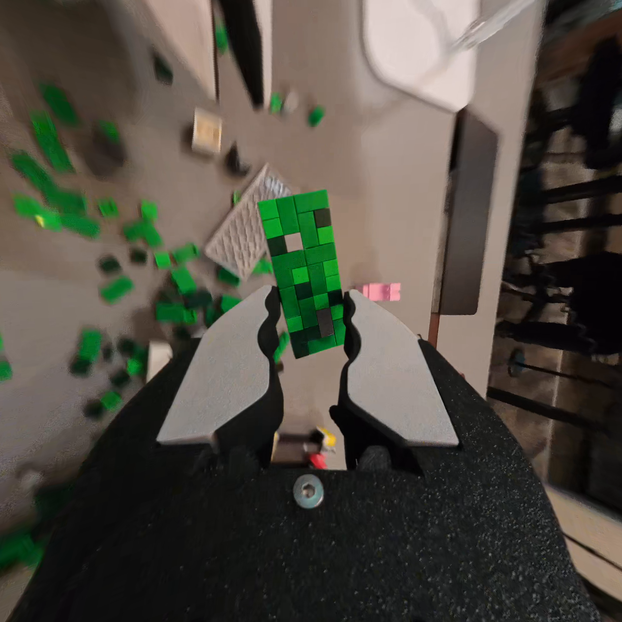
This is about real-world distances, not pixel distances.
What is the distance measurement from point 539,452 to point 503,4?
3784 millimetres

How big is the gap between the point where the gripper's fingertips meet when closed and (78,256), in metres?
0.13

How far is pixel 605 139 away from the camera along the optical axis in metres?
1.40

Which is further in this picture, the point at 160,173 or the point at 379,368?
the point at 160,173

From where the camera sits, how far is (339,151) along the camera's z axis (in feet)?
0.75

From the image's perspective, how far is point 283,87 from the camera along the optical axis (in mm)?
196

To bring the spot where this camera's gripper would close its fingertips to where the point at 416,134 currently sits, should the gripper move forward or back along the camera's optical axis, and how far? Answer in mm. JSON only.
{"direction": "forward", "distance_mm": 133}

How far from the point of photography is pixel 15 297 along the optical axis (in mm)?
135

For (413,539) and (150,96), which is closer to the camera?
(413,539)

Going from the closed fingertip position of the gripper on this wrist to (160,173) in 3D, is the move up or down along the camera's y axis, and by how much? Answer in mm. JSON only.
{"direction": "up", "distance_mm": 76}

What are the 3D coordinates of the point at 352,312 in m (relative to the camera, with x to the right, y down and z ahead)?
(0.017, 0.000, 0.109)

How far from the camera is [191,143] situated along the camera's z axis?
169 mm

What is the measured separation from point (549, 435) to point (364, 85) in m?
4.04

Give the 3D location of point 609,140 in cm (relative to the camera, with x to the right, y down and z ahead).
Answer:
(158.9, -90.9, 138.8)

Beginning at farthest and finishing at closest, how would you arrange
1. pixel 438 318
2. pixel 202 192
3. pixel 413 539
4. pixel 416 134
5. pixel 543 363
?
pixel 543 363
pixel 438 318
pixel 416 134
pixel 202 192
pixel 413 539

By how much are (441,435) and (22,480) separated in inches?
8.50

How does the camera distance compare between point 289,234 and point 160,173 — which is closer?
point 289,234

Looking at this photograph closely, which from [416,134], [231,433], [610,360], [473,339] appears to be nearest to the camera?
[231,433]

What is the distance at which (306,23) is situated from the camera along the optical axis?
198 millimetres

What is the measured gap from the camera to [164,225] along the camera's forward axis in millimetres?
167

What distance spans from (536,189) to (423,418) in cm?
203.1

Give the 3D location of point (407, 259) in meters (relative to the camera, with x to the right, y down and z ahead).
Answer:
(0.109, -0.058, 0.295)

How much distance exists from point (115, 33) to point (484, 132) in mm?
397

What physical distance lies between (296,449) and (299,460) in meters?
0.01

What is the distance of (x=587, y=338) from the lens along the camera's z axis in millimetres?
1096

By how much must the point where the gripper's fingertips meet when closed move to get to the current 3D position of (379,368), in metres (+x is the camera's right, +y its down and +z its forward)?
(0.021, 0.028, -0.062)

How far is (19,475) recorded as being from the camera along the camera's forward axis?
143mm
